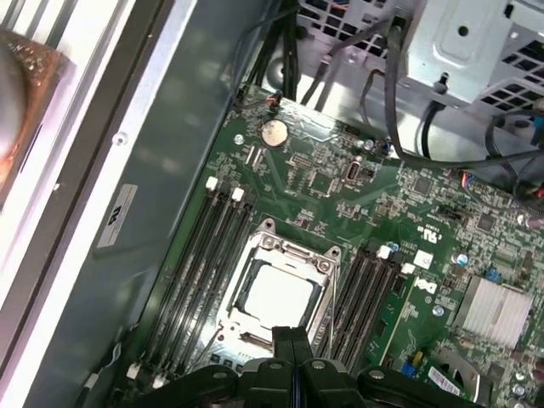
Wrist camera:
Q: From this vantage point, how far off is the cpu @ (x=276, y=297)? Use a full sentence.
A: Looking through the camera, the cpu @ (x=276, y=297) is about 0.251 meters away.
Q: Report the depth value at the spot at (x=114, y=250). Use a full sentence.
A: The spot at (x=114, y=250) lies at roughly 0.161 meters from the camera.
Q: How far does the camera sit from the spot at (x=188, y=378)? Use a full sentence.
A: The distance between the camera and the spot at (x=188, y=378) comes out to 0.101 meters.
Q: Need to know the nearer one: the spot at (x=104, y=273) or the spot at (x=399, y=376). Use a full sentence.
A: Of the two, the spot at (x=104, y=273) and the spot at (x=399, y=376), the one nearest the camera is the spot at (x=399, y=376).
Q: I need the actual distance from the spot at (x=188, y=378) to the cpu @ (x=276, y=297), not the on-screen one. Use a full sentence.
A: A string stretched from the spot at (x=188, y=378) to the cpu @ (x=276, y=297) would measure 0.154 meters.
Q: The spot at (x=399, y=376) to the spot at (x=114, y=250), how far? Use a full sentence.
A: The real-world distance between the spot at (x=399, y=376) and the spot at (x=114, y=250) is approximately 0.133 meters.
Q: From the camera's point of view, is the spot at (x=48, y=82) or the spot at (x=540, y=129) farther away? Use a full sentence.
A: Comparing the spot at (x=540, y=129) with the spot at (x=48, y=82), the object at greater depth is the spot at (x=48, y=82).
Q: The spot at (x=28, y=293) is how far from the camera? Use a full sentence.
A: The spot at (x=28, y=293) is at a depth of 0.108 meters.
